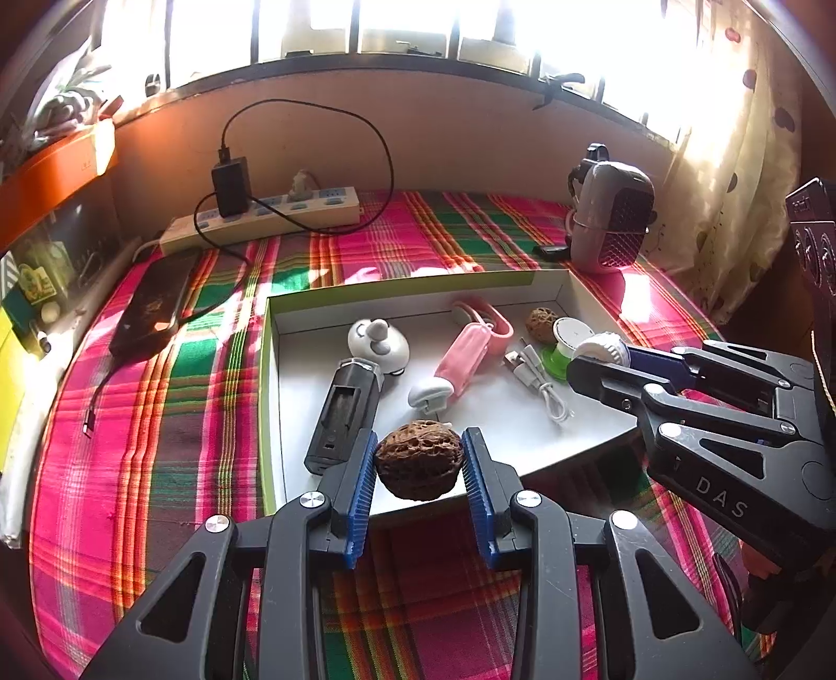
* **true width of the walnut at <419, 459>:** 0.03m
